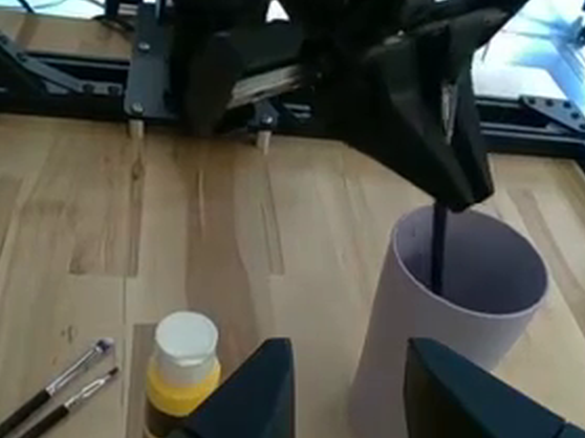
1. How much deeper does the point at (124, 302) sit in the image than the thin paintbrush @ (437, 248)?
8.7 centimetres
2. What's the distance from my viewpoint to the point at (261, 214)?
51.9 centimetres
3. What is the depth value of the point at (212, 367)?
30.2 centimetres
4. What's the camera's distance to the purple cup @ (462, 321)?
29.4 centimetres
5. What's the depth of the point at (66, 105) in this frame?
56.3 centimetres
